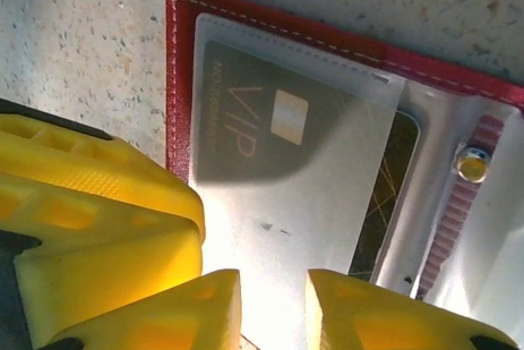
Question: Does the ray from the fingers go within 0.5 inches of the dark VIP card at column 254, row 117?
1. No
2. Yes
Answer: 1.

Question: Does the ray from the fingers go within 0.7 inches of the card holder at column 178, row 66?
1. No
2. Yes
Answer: 1.

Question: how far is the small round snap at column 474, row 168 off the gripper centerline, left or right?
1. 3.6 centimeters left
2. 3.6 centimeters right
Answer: 2.

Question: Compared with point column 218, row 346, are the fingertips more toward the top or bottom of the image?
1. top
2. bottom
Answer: 1.

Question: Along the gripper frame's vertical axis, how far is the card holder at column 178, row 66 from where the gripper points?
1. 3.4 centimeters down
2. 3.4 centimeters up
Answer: 2.

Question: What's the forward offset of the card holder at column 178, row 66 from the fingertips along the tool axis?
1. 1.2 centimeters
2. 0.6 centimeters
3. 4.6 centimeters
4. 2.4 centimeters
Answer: 3.

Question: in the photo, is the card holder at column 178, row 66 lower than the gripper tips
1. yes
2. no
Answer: 2.

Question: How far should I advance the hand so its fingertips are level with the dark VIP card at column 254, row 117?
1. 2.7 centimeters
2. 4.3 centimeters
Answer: 1.

